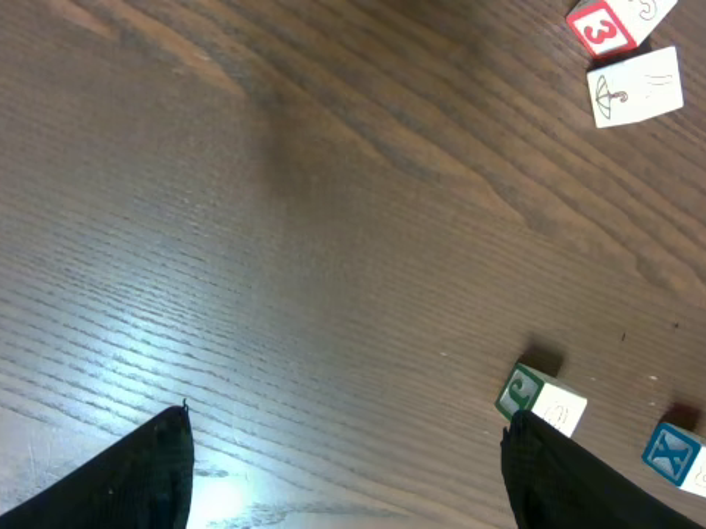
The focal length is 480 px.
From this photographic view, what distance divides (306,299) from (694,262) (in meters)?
0.24

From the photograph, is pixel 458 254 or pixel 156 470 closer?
pixel 156 470

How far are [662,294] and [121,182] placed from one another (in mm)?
312

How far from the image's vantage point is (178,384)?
239mm

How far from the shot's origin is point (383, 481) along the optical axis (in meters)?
0.27

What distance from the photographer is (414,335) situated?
0.860ft

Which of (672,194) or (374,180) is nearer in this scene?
(374,180)

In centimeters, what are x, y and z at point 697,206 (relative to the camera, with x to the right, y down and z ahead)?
(20.9, -3.5, 28.9)

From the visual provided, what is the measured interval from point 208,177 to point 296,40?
77mm

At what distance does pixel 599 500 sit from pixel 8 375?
0.830 feet

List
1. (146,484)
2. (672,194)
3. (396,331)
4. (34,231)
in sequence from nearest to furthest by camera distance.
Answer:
1. (146,484)
2. (34,231)
3. (396,331)
4. (672,194)

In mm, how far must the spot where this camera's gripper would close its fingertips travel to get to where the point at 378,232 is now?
163

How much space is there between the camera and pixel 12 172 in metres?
0.21

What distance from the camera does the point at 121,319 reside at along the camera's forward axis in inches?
8.99

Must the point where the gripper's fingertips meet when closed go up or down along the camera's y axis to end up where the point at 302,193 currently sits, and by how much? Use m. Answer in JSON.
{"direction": "up", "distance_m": 0.069}

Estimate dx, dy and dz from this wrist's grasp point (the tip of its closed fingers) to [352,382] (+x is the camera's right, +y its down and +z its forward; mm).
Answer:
(1, 30, 163)

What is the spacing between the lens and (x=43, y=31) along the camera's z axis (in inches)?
8.02

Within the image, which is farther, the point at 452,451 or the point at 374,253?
the point at 452,451

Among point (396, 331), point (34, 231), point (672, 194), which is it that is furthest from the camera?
point (672, 194)

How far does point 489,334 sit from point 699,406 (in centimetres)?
16.6

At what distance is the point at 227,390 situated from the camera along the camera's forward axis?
0.24 metres

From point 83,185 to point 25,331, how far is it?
74 millimetres

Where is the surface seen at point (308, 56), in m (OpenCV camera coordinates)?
(-0.022, -0.100, 0.228)

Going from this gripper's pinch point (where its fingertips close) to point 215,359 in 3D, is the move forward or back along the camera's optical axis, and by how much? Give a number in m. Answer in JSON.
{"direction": "forward", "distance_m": 0.146}

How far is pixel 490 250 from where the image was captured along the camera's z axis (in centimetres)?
26.4

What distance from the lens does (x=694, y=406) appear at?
31.2 centimetres

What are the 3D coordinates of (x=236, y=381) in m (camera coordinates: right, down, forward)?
(-0.060, 0.060, 0.245)
